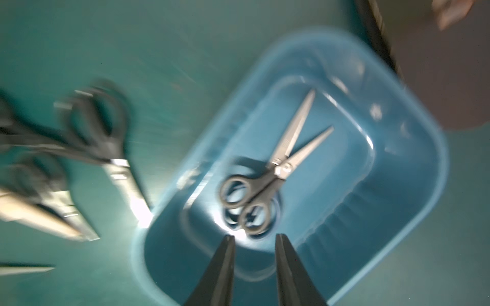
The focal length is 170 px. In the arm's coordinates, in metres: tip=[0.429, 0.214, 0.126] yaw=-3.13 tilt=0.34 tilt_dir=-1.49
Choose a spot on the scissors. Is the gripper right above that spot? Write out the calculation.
Scissors: pixel (262, 187)
Spot straight below the gripper: (250, 191)
Gap right in the image ≈ 0.013 m
Gap up in the image ≈ 0.004 m
Image right, in the arm's axes = (cos(yaw), sin(yaw)) = (cos(-3.13), sin(-3.13)) = (-1.000, -0.012)
Image up, in the arm's axes = (-sin(yaw), cos(yaw)) = (0.012, -1.000)
Move = gap right * image right + gap up * image up = 0.013 * (-1.000, -0.012) + 0.004 * (0.012, -1.000) = (-0.013, -0.004) m
Goal = tip + move = (0.429, 0.214) + (-0.013, -0.004) = (0.416, 0.210) m
Distance to move = sqrt((-0.013)^2 + (-0.004)^2) = 0.014 m
Lined up (within 0.02 m)? 0.014 < 0.02, so yes
